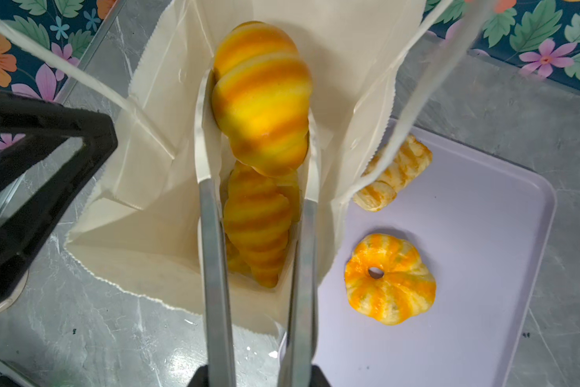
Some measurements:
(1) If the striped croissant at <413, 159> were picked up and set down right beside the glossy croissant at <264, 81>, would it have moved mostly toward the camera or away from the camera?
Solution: Toward the camera.
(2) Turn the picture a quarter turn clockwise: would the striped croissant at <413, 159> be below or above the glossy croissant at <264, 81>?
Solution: Below.
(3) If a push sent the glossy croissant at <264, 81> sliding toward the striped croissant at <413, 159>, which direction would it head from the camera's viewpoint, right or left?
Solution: Right.
